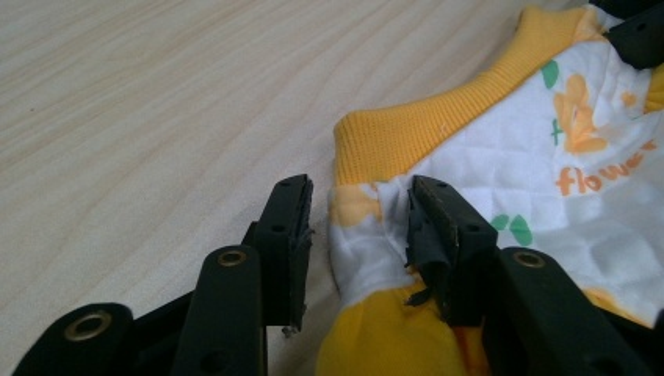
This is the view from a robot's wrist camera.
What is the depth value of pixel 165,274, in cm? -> Estimated at 10.6 cm.
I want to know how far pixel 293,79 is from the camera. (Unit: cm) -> 13.9 cm.
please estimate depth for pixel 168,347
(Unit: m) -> Estimated at 0.064 m.
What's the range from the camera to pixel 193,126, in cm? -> Close to 12.8 cm.
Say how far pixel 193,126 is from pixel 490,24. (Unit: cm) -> My estimate is 13.8 cm.
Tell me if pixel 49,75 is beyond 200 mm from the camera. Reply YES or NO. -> NO
